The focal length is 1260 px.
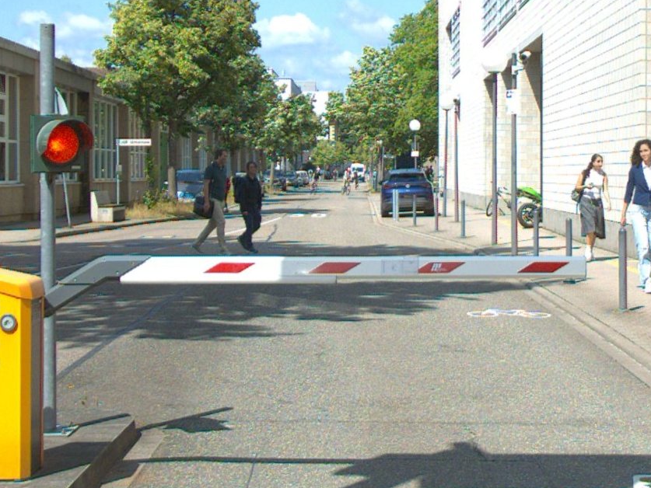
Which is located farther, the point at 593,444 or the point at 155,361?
the point at 155,361

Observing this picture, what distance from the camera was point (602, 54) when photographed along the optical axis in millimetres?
23801

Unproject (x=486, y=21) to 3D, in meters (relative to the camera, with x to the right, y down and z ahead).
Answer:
(6.08, -8.02, 46.88)

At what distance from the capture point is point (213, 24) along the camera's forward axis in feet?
146

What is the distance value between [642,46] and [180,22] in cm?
2686

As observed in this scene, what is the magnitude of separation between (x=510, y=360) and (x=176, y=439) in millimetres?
3726

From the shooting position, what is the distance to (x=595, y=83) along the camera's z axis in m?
24.4

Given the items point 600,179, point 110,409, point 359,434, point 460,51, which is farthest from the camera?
point 460,51

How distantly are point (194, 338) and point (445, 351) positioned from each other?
221 cm

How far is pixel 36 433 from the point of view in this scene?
5.69m

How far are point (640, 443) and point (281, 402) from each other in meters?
2.39

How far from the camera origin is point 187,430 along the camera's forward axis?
289 inches

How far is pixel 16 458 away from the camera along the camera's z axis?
5694 mm

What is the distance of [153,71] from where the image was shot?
133 ft

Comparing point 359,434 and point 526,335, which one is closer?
point 359,434

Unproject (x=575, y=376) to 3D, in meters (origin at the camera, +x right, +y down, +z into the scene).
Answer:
(1.85, 0.94, 9.28)

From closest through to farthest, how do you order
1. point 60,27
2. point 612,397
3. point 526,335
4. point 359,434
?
1. point 60,27
2. point 359,434
3. point 612,397
4. point 526,335

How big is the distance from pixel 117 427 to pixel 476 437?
6.73 feet

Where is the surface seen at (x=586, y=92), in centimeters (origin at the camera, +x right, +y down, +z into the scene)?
(536, -296, 2545)

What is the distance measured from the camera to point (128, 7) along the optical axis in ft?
136

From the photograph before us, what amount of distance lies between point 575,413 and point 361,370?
6.53 ft

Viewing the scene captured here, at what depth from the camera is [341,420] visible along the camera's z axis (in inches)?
309

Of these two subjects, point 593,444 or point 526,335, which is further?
point 526,335
